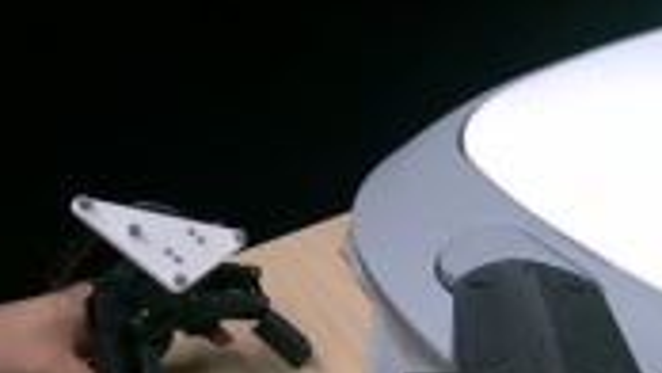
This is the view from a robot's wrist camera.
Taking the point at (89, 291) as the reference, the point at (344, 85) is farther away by sixty-eight centimetres.
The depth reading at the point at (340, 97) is one hundred nineteen centimetres.
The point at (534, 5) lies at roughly one hundred twenty-three centimetres from the camera.
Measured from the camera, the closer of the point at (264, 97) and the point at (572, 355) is the point at (572, 355).
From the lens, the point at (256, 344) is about fifty-seven centimetres away.
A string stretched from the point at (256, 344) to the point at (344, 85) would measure sixty-six centimetres.
